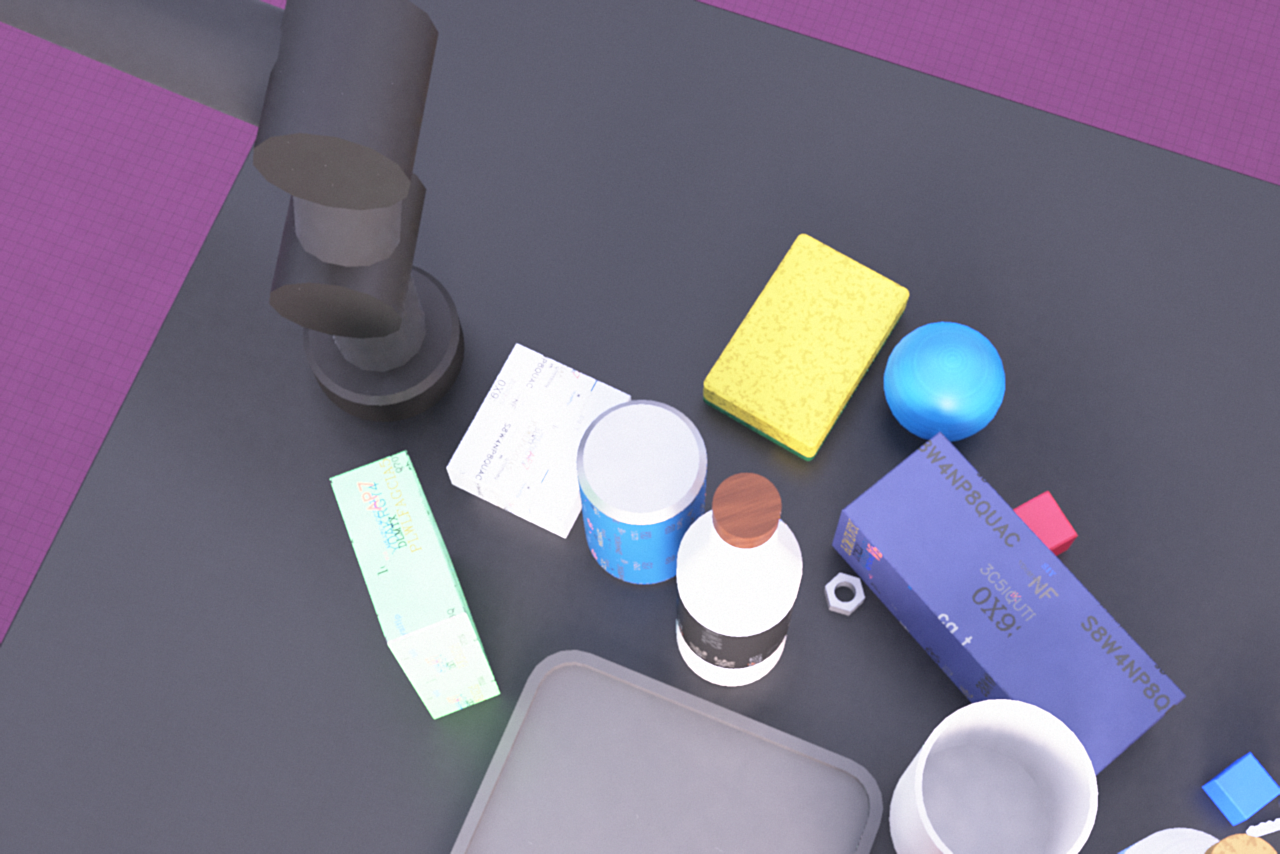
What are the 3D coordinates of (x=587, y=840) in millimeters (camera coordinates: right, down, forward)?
(-28, 219, 983)

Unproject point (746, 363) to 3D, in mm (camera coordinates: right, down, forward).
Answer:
(60, -36, 1048)

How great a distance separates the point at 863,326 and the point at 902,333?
0.125 feet

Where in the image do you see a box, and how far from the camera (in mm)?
(999, 602), 958 mm

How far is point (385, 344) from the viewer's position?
3.313 ft

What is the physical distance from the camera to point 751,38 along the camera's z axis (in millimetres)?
1152

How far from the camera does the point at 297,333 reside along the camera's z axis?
1089mm

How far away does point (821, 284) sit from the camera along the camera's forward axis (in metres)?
1.064

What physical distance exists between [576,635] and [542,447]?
4.16 inches

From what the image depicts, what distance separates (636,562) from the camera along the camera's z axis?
989 millimetres

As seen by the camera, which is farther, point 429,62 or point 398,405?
point 398,405

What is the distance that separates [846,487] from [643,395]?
0.128 meters

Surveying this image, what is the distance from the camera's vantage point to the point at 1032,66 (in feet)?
6.743

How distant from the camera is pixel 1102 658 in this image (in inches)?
37.29

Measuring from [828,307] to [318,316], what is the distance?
0.966ft

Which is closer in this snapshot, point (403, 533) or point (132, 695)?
point (403, 533)

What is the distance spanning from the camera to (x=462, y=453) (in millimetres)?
1030

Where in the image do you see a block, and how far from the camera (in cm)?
[1242, 789], 96.5 cm

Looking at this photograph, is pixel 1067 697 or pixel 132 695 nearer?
pixel 1067 697
